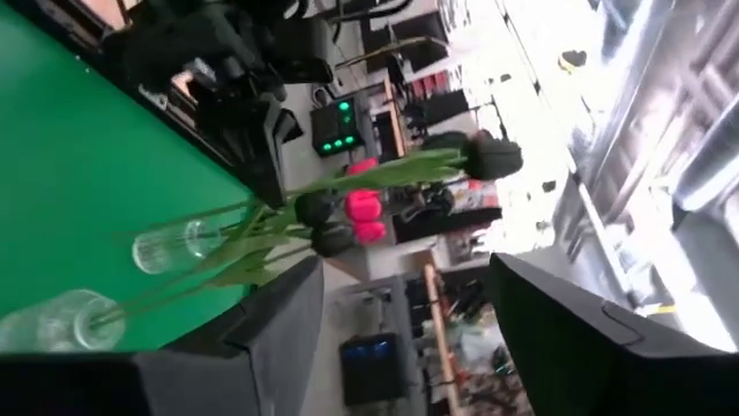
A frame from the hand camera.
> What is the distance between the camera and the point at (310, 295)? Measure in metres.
0.083 metres.
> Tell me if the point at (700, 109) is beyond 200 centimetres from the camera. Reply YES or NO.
YES.
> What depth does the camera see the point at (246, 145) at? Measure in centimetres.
27.7 centimetres.
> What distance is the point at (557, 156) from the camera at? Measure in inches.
181.2 inches.
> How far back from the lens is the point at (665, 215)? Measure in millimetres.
3398 millimetres.
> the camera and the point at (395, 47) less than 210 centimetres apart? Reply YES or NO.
NO.
